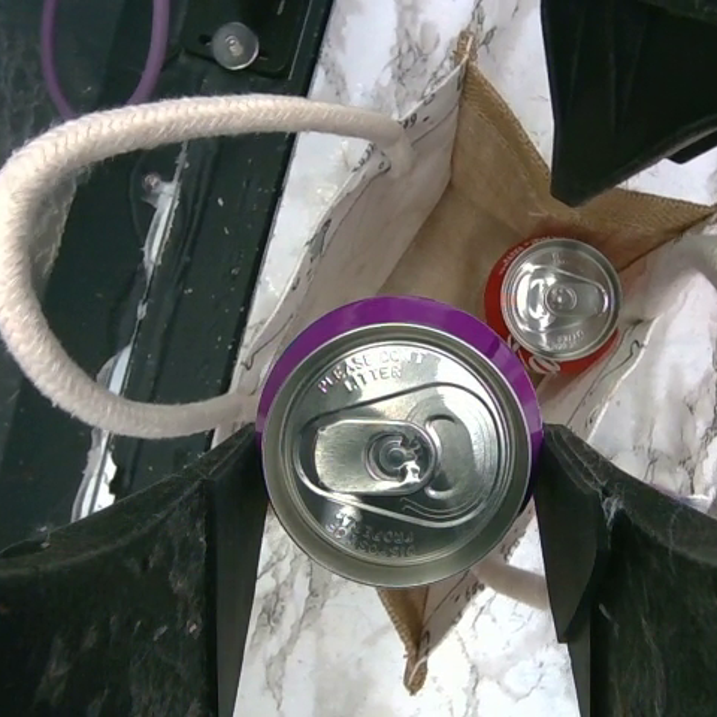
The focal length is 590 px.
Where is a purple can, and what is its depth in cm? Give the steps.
Position in the image: (401, 418)
Edges: (377, 297), (426, 583)
Apparent span = sqrt((426 - 377)**2 + (583 - 297)**2) = 290 px
True span ~ 6.0 cm
Depth = focal length * true span / apparent span = 590 * 6.0 / 290 = 12.2 cm
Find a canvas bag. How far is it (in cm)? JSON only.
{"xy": [426, 232], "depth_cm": 37.0}
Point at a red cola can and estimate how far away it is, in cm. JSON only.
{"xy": [553, 290], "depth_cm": 25.7}
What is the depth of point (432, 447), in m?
0.116
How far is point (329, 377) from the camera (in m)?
0.115
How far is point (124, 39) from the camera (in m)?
0.371
